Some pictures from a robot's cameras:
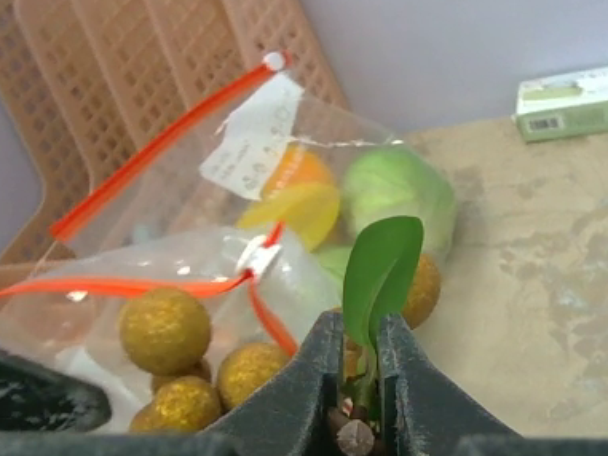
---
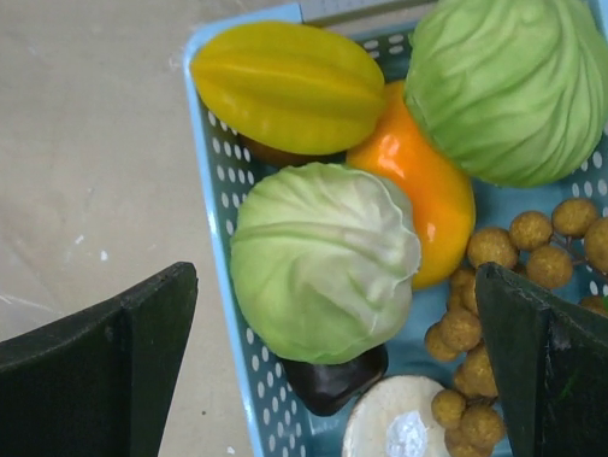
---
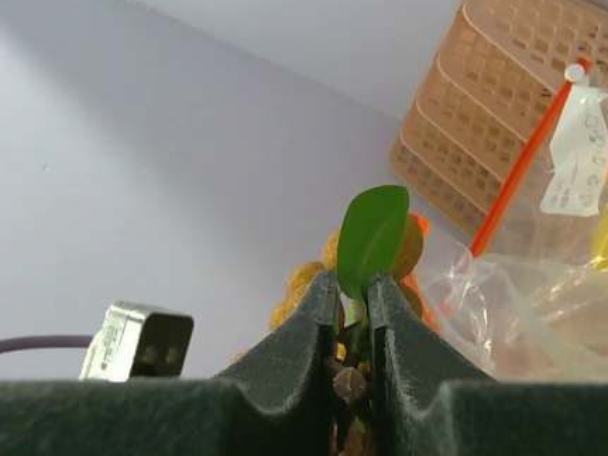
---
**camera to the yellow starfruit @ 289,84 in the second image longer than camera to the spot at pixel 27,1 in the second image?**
Nope

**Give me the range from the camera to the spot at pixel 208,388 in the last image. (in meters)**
0.036 meters.

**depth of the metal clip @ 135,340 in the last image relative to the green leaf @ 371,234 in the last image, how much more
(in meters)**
The metal clip @ 135,340 in the last image is farther by 0.110 meters.

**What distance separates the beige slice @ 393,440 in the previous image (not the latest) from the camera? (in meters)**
0.270 meters from the camera.

